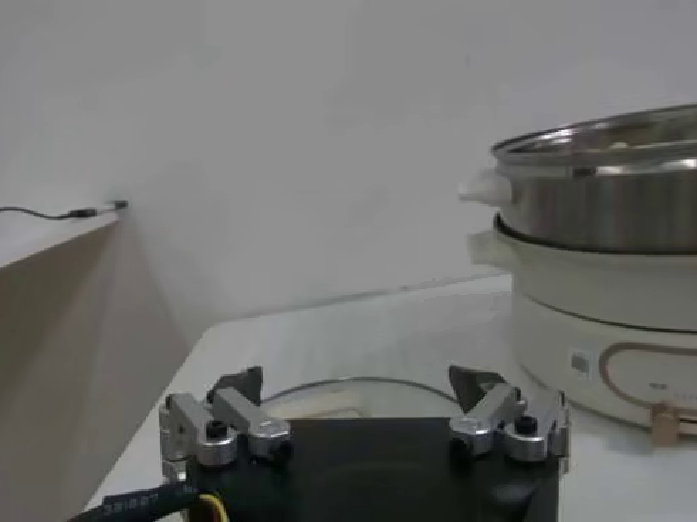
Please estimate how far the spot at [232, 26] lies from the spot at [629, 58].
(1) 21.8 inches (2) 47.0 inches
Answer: 1
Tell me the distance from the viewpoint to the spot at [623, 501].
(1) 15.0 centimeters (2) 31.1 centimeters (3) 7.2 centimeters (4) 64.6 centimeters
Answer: 2
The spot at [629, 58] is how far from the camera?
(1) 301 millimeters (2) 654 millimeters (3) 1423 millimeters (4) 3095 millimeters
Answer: 2
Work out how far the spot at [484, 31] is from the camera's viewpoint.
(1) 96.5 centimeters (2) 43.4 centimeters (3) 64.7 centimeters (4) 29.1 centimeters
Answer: 3
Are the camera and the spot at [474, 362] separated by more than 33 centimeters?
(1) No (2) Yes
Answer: 2
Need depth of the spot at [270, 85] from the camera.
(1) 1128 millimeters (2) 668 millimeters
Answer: 2
